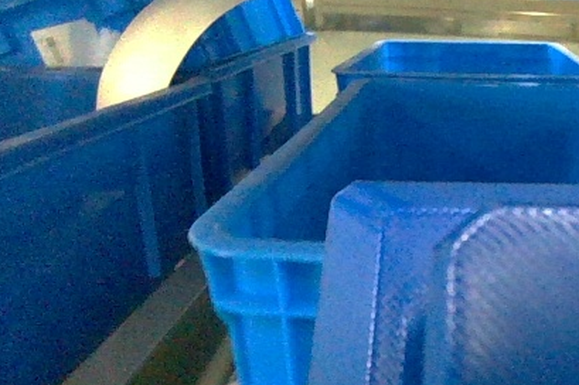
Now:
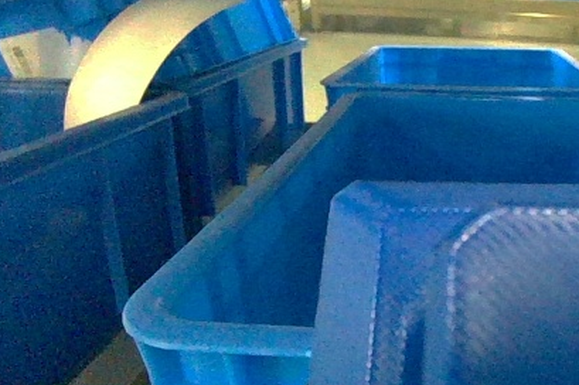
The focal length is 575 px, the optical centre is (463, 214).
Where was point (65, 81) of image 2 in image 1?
[96, 68]
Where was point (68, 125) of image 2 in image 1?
[101, 106]
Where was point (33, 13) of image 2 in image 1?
[65, 6]
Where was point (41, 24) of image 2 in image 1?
[73, 16]
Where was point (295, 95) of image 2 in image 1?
[303, 87]
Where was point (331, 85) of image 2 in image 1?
[342, 73]
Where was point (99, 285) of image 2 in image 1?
[134, 250]
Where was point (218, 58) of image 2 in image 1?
[235, 49]
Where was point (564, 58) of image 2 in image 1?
[560, 51]
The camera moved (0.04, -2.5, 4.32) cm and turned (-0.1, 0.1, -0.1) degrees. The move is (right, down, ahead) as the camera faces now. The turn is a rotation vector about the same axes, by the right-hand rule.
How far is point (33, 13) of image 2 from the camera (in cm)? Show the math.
Same point in image 1: (65, 6)
Lens distortion: small
Corrected for the turn = (65, 6) rotated by (0.1, -0.1, 0.1) degrees = (64, 4)
Parallax in x = 64 - 33 = 31 px
Pixels from centre = 64 - 463 = -399 px
Depth = (focal length · move right - pixels from centre · move ahead) / parallax = (575 · 0.04 - (-399) · 4.32) / 31 = (23 - (-1723.68)) / 31 = 1746.68 / 31 = 56.3 cm
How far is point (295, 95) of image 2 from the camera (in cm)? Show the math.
Same point in image 1: (303, 87)
Lens distortion: small
Corrected for the turn = (303, 87) rotated by (0.1, -0.1, 0.1) degrees = (302, 86)
Parallax in y = 86 - 95 = -9 px, too small to triangulate
Estimated depth ≈ 94.4 cm
